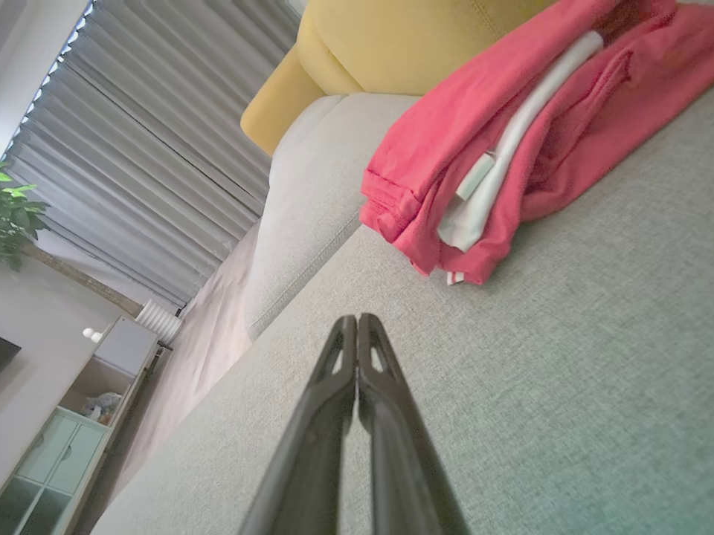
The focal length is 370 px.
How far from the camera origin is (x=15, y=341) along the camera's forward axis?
236.9 centimetres

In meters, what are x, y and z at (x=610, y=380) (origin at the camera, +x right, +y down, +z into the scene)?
(0.092, 0.041, 0.128)

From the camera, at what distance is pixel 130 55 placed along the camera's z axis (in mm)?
3030

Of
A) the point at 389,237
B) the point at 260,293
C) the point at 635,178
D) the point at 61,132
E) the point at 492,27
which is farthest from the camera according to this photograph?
the point at 61,132

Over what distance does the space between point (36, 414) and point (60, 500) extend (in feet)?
2.398

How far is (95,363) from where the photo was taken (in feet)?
7.820

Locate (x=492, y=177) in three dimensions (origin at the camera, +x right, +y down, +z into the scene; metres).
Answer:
(0.072, -0.048, 0.199)

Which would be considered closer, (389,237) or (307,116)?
(389,237)

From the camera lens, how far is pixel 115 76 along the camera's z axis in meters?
3.066

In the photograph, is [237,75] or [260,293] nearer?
[260,293]

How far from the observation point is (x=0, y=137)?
305.5 cm

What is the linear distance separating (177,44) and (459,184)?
368.3 cm

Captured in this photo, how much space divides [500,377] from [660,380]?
0.057 metres

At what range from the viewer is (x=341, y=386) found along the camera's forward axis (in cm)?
7.6

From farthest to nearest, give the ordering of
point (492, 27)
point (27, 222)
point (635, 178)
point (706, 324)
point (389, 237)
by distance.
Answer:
point (27, 222)
point (492, 27)
point (389, 237)
point (635, 178)
point (706, 324)

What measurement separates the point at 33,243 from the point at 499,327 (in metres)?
3.771

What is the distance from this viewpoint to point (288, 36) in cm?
316.9

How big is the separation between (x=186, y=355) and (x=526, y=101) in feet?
8.712

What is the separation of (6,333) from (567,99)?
3.351 metres

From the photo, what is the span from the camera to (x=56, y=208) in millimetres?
3351

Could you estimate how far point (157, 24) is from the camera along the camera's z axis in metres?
2.985

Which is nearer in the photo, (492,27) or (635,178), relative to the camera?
(635,178)

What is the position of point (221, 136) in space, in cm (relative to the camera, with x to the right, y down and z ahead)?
(-121.9, -117.5, 336.9)
